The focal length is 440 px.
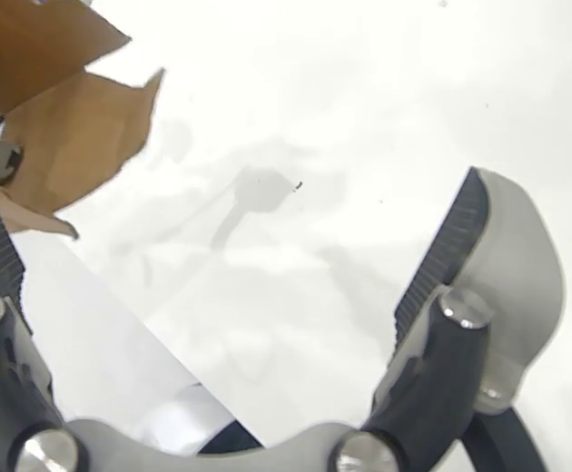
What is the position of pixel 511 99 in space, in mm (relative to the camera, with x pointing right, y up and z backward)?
(175, 107, -361)

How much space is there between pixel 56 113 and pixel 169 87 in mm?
346

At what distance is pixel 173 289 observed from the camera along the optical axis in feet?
1.497

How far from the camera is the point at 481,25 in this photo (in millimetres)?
377

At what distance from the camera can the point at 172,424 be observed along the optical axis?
2.592 feet

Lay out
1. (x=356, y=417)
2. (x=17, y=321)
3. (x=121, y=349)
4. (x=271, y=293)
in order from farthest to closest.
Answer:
1. (x=121, y=349)
2. (x=271, y=293)
3. (x=356, y=417)
4. (x=17, y=321)

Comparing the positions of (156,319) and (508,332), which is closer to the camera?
(508,332)

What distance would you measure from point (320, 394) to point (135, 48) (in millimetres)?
472

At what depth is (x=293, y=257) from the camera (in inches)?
16.14

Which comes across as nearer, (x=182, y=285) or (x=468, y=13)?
(x=468, y=13)

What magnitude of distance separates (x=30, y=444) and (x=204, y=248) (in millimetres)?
395

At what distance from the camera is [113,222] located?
506mm

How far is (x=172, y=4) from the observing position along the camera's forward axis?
21.02 inches

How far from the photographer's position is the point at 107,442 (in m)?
0.062

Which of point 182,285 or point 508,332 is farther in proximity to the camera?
point 182,285

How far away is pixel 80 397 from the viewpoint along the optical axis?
4.477 feet

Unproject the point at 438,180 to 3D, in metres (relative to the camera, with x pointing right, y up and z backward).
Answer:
(0.122, 0.046, -0.373)

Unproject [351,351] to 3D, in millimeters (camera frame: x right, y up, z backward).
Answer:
(53, -90, -379)

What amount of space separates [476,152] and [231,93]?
0.798 ft

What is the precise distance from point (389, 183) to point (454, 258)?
0.999 feet

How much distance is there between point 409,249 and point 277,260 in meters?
0.112

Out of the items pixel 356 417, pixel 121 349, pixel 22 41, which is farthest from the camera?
pixel 121 349

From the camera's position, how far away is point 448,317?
0.268 feet
